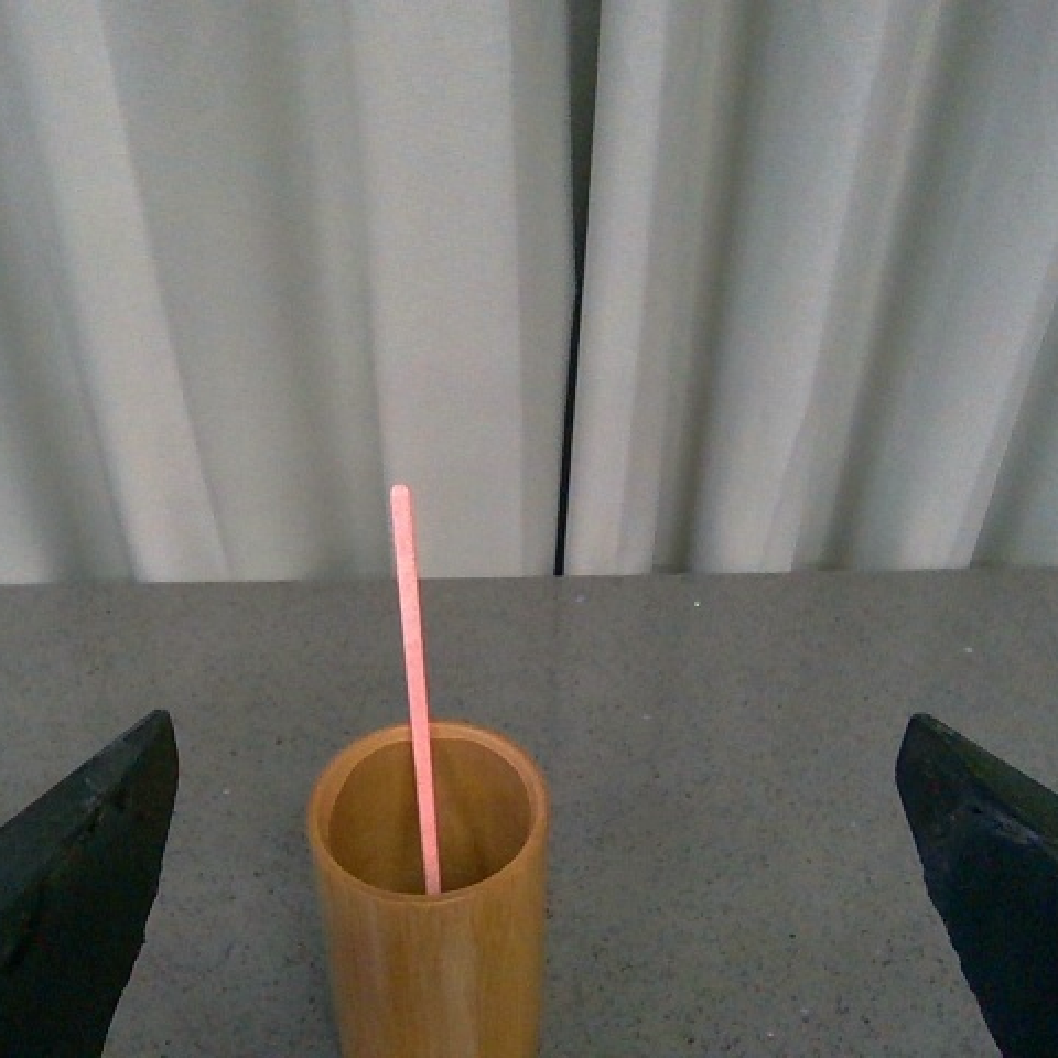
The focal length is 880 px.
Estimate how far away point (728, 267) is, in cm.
56.1
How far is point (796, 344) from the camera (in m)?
0.56
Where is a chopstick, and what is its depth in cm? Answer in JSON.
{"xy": [411, 660], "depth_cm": 31.0}
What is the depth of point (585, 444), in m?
0.60
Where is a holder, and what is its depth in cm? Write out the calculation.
Pixel: (428, 924)
Edges: (320, 889), (545, 889)
Span in pixels = 545 - 320 = 225 px
Physical span ~ 7.1 cm
Distance from the camera = focal length * physical span / span in pixels = 880 * 7.1 / 225 = 27.8 cm
